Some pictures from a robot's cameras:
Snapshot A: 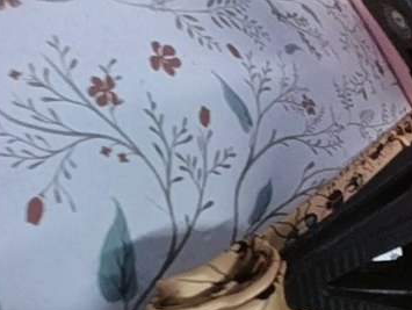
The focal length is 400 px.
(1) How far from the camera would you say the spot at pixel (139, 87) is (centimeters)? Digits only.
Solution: 14.6
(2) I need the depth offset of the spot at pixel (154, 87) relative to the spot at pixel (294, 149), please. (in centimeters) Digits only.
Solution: -5.3
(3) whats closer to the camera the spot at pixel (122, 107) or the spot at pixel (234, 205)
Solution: spot at pixel (122, 107)
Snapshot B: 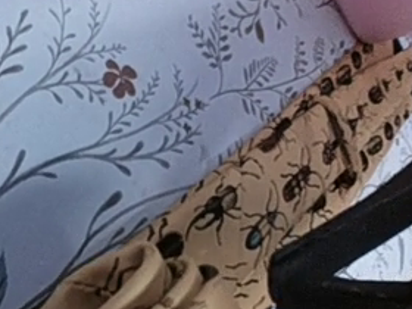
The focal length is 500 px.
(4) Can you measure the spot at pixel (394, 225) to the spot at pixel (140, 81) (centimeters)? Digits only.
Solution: 9.2
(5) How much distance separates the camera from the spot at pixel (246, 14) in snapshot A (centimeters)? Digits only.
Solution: 21.6
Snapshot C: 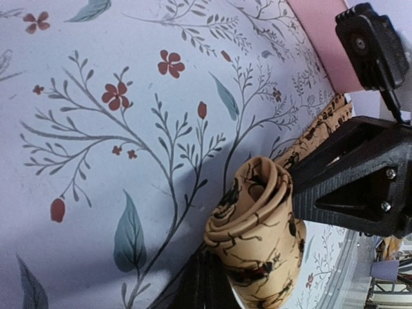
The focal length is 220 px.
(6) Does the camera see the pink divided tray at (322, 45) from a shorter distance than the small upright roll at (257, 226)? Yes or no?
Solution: No
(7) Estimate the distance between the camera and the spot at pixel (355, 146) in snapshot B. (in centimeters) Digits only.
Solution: 27.2
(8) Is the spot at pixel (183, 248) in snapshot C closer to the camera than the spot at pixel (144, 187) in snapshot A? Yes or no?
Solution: Yes
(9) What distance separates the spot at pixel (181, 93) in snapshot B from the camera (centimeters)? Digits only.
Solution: 18.1
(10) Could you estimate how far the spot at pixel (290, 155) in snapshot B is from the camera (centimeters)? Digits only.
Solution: 21.2
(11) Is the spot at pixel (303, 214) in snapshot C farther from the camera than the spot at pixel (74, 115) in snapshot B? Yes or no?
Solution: No
